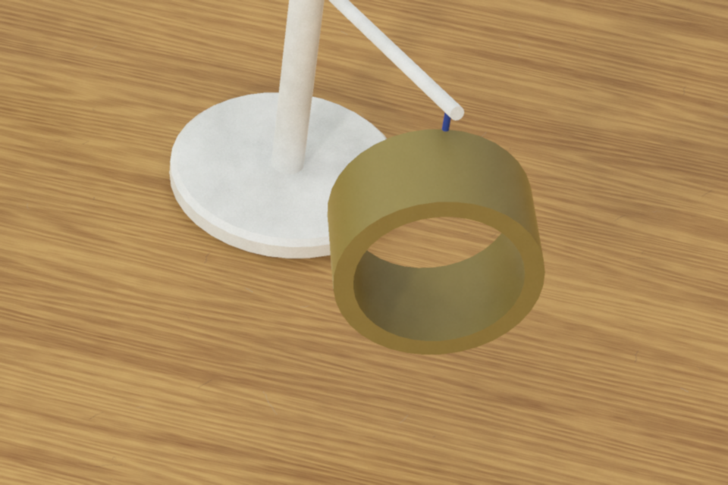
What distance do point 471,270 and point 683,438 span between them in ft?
0.51

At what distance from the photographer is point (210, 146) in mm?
1265

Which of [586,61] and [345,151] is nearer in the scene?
[345,151]

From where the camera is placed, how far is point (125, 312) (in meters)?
1.19

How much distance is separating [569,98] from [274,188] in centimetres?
20.3

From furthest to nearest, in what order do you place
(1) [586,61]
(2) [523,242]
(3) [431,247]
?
(1) [586,61], (3) [431,247], (2) [523,242]

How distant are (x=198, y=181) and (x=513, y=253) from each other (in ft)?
0.78

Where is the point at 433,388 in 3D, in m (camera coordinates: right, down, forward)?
(0.034, 0.072, 1.171)

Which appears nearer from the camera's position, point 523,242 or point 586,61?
point 523,242

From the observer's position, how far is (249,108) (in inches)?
50.87

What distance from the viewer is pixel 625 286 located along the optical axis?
1241mm

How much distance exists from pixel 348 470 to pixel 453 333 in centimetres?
10.1

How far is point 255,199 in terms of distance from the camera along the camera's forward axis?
123.8 cm

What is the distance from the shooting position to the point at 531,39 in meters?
1.39

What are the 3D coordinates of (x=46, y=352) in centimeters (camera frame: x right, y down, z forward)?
(-15.6, 5.4, 116.0)

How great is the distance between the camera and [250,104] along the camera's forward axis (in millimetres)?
1295

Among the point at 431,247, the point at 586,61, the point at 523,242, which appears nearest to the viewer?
the point at 523,242

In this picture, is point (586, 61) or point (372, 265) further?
point (586, 61)

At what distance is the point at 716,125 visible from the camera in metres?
1.35

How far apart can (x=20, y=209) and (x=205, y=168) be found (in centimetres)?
10.0

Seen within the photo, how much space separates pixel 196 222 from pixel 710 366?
0.28 metres

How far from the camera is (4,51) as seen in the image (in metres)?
1.33

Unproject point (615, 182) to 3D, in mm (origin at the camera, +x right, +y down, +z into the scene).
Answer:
(139, -33, 1302)
